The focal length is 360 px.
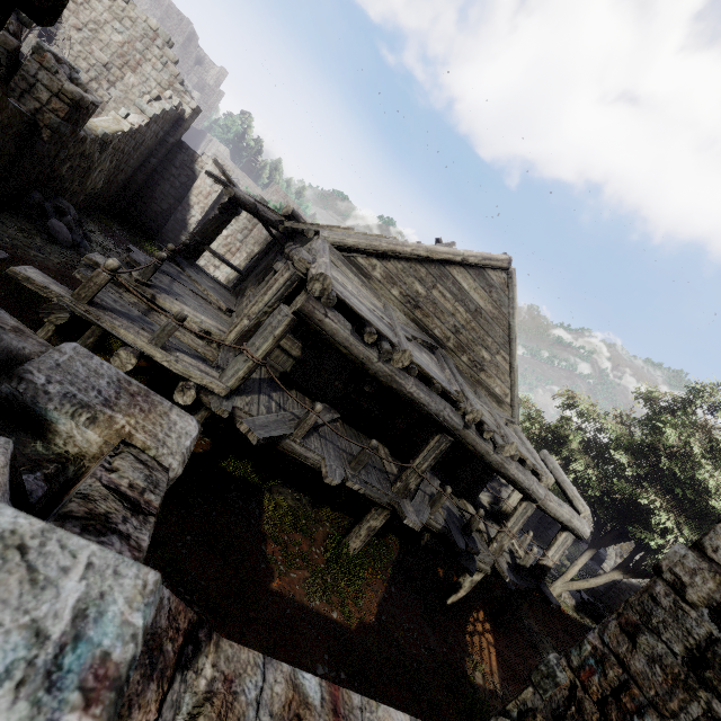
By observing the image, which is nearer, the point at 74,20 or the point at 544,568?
the point at 544,568

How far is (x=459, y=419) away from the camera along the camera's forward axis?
8000 millimetres

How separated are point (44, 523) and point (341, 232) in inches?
336

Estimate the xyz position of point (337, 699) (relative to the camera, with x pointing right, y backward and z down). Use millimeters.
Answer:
(-129, -2006, 1884)

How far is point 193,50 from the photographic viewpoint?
6656cm

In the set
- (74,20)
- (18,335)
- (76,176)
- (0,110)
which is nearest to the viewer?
(18,335)

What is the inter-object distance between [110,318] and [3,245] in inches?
299

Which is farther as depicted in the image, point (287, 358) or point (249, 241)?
point (249, 241)

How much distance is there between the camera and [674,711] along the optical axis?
2303mm

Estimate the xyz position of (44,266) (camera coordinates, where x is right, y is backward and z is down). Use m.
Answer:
(-9.03, -10.30, -2.69)

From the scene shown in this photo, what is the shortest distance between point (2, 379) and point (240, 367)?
5.09 meters

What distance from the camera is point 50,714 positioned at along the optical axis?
1.42ft

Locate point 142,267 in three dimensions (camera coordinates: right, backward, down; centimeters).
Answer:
(-401, -663, -171)

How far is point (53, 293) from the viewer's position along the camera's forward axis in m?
4.93

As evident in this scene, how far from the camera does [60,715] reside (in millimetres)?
438

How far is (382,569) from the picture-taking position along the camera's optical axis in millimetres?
9281

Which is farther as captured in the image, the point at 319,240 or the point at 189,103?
the point at 189,103

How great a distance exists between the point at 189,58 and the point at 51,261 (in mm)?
80538

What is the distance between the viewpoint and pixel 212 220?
37.3 ft

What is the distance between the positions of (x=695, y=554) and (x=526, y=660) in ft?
36.5

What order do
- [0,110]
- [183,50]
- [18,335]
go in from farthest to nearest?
[183,50], [0,110], [18,335]

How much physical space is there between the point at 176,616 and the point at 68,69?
16.3 m

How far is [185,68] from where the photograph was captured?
67438 millimetres
